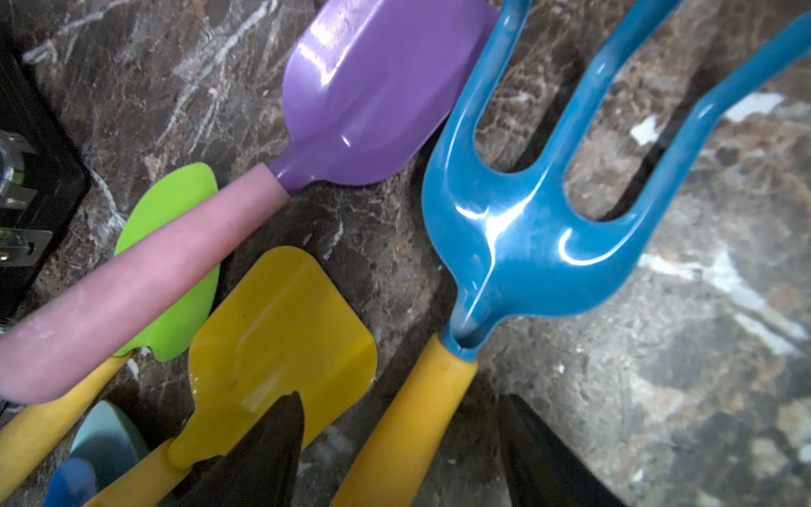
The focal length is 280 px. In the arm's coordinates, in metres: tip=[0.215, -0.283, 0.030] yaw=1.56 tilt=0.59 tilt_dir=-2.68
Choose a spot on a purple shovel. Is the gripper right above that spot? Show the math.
Purple shovel: pixel (384, 58)
Going straight down, the gripper lands at: (398, 406)
Gap right in the picture ≈ -0.008 m
Gap up in the picture ≈ 0.120 m
Picture right, in the arm's axes = (cos(yaw), sin(yaw)) = (cos(1.56), sin(1.56)) = (0.011, 1.000)
Picture up, in the arm's axes = (-sin(yaw), cos(yaw)) = (-1.000, 0.011)
Move = gap right * picture right + gap up * picture up = -0.008 * (0.011, 1.000) + 0.120 * (-1.000, 0.011) = (-0.120, -0.007) m
Goal = tip + move = (0.215, -0.283) + (-0.120, -0.007) = (0.095, -0.290) m
Length of the move = sqrt((-0.120)^2 + (-0.007)^2) = 0.120 m
Lined up (within 0.02 m)? 0.120 >= 0.02, so no
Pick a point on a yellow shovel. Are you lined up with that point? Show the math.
Yellow shovel: pixel (283, 340)
Going straight down, the gripper lands at: (398, 406)
Gap right in the picture ≈ -0.059 m
Gap up in the picture ≈ 0.012 m
Picture right, in the arm's axes = (cos(yaw), sin(yaw)) = (cos(1.56), sin(1.56)) = (0.011, 1.000)
Picture up, in the arm's axes = (-sin(yaw), cos(yaw)) = (-1.000, 0.011)
Move = gap right * picture right + gap up * picture up = -0.059 * (0.011, 1.000) + 0.012 * (-1.000, 0.011) = (-0.013, -0.059) m
Goal = tip + move = (0.215, -0.283) + (-0.013, -0.059) = (0.202, -0.342) m
Length of the move = sqrt((-0.013)^2 + (-0.059)^2) = 0.060 m
Lined up (within 0.02 m)? 0.060 >= 0.02, so no
